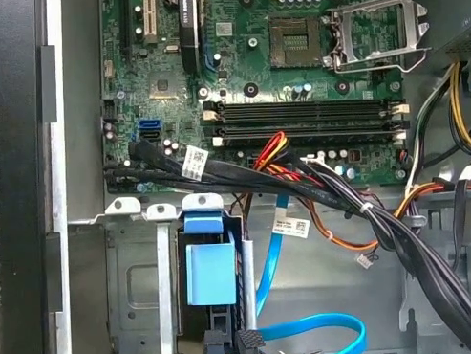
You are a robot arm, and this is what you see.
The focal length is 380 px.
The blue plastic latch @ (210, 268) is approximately 0.8 inches in width.
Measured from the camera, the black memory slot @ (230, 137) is 11.5 inches away.
